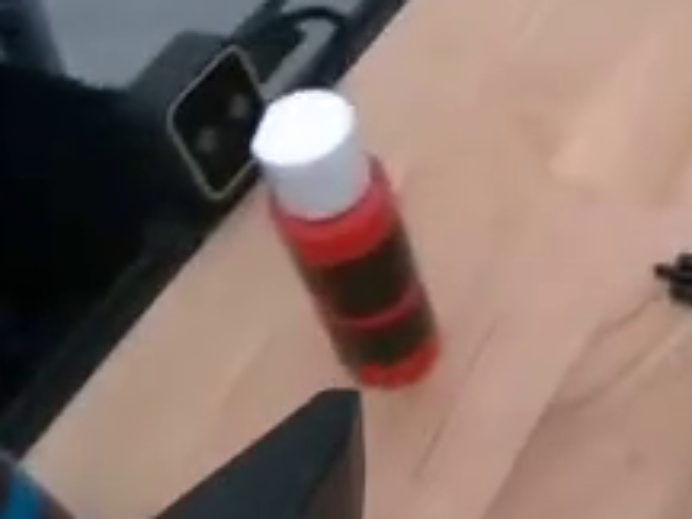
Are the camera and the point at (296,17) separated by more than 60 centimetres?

no

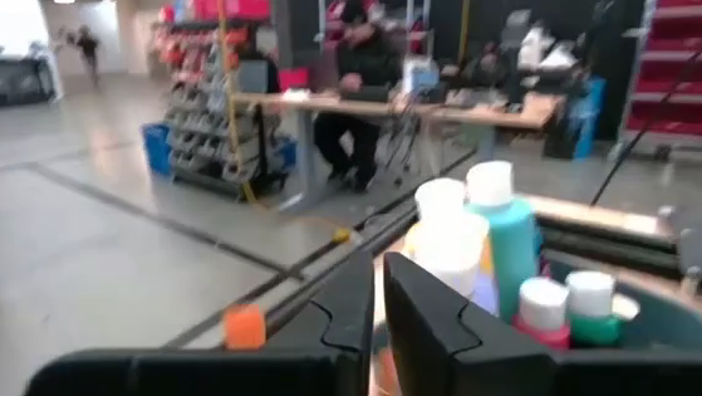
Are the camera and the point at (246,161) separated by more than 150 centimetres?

yes

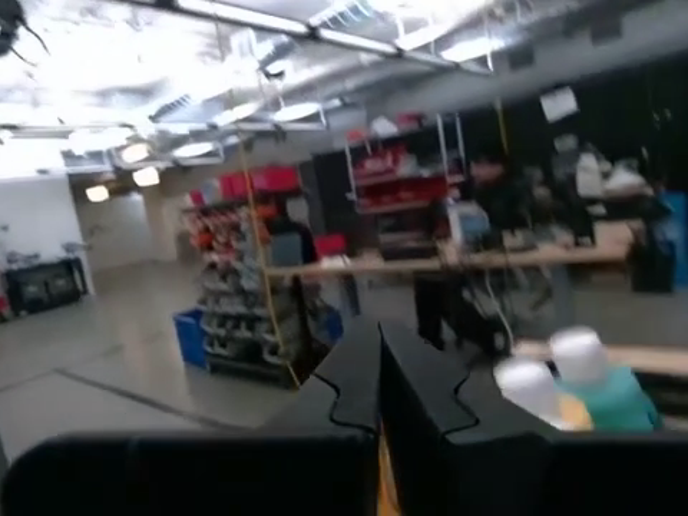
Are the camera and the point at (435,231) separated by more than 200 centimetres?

yes

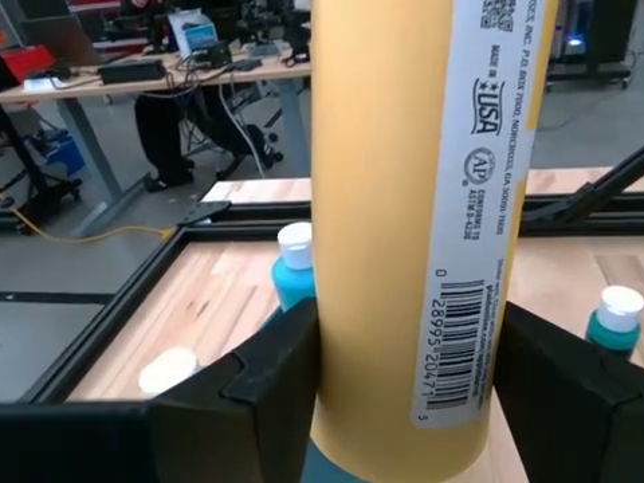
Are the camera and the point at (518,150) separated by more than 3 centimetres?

yes

